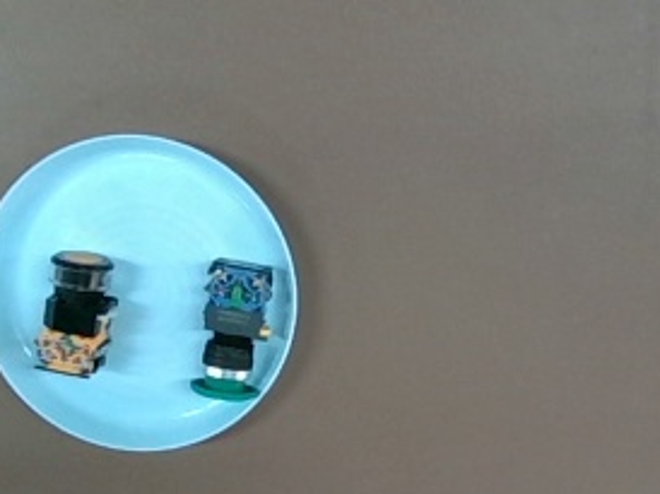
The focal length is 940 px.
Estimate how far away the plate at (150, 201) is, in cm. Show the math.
Actual span ≈ 18.3 cm
Edge pixels: (137, 136), (137, 449)
Span in pixels = 449 - 136 = 313 px
Distance = focal length × actual span / span in pixels = 940 × 18.3 / 313 = 55.0 cm
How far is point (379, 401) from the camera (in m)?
0.565
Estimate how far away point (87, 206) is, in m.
0.540
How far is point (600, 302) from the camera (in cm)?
55.3
